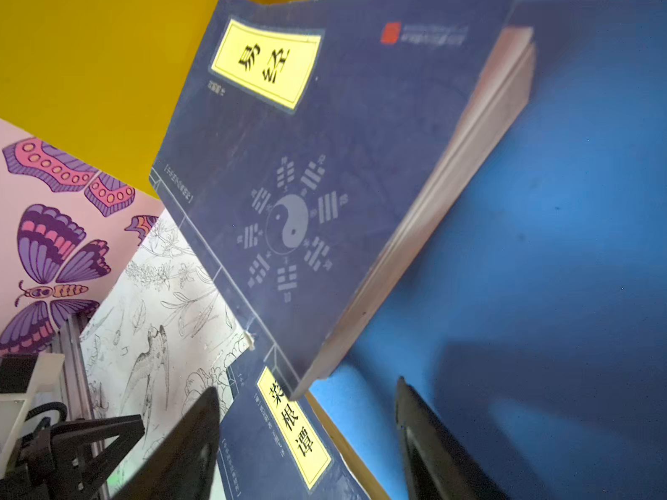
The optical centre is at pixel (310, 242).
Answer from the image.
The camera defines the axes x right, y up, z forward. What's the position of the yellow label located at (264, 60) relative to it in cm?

(-2.1, 8.5, 14.3)

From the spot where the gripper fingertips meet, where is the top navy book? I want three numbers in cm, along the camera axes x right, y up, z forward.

(1.0, 10.7, 1.8)

